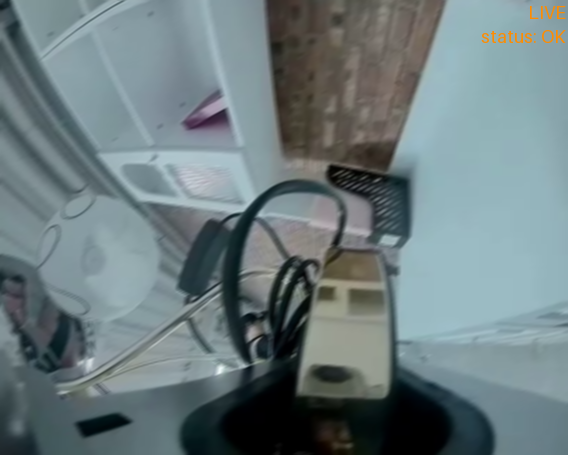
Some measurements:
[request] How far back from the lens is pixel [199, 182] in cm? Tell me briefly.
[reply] The camera is separated from pixel [199, 182] by 75.2 centimeters.
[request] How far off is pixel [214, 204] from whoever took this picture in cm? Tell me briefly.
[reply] The photo places pixel [214, 204] at a depth of 83.6 centimeters.
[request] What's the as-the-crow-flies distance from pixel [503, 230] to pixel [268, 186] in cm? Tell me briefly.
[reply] The distance separating pixel [503, 230] and pixel [268, 186] is roughly 72.1 centimeters.
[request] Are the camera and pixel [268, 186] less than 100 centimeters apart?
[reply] yes
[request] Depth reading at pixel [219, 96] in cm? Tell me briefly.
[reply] Measured from the camera, pixel [219, 96] is 57.4 centimeters away.
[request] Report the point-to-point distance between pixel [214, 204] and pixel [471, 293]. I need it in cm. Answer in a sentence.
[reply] The actual distance between pixel [214, 204] and pixel [471, 293] is close to 83.4 centimeters.
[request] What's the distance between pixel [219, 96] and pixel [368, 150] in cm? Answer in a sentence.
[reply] The segment joining pixel [219, 96] and pixel [368, 150] has a length of 56.2 centimeters.
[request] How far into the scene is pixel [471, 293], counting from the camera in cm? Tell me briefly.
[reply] The camera depth at pixel [471, 293] is 23.5 centimeters.
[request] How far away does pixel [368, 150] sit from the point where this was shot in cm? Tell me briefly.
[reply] Measured from the camera, pixel [368, 150] is 79.0 centimeters away.
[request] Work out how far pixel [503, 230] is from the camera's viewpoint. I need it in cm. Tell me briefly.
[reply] The depth of pixel [503, 230] is 18.7 centimeters.
